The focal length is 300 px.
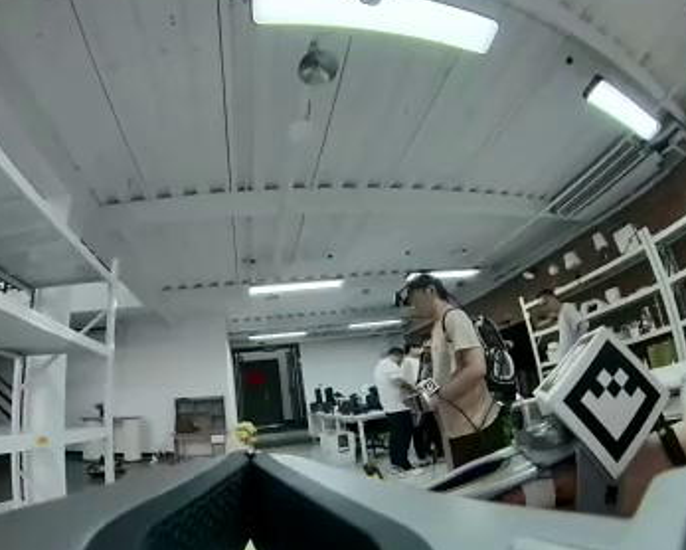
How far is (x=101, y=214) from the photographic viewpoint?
200.9 cm

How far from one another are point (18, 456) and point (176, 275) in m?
2.899

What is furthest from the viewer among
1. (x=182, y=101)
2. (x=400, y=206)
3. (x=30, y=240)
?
(x=400, y=206)

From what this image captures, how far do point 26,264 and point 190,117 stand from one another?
1364mm

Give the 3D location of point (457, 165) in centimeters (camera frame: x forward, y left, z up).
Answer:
(292.1, -112.0, 104.1)

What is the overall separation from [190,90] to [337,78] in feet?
2.997

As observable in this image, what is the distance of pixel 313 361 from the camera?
5031 mm

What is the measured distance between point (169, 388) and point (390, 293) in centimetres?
404.0

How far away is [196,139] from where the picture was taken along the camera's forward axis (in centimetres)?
186.1

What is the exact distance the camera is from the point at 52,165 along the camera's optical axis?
1.294 metres

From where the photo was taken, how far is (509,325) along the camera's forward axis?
4.798 meters

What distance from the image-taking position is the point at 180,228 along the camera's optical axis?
2632 mm

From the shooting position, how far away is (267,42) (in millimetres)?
1456

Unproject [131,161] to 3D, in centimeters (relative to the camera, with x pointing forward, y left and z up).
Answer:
(178.3, 148.1, 90.8)

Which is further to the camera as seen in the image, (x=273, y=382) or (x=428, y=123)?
(x=273, y=382)

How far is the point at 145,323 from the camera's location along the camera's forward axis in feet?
13.732

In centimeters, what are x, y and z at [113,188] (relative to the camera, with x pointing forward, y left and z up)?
(192.1, 178.6, 77.7)

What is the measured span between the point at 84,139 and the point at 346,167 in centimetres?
205.7

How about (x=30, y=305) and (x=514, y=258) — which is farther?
(x=514, y=258)

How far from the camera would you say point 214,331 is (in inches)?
180.25

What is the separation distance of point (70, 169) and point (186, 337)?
347.2 centimetres

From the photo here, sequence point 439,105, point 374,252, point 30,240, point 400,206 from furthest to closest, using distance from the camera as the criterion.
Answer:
point 374,252 > point 400,206 > point 439,105 > point 30,240

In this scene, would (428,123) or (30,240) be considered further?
(428,123)
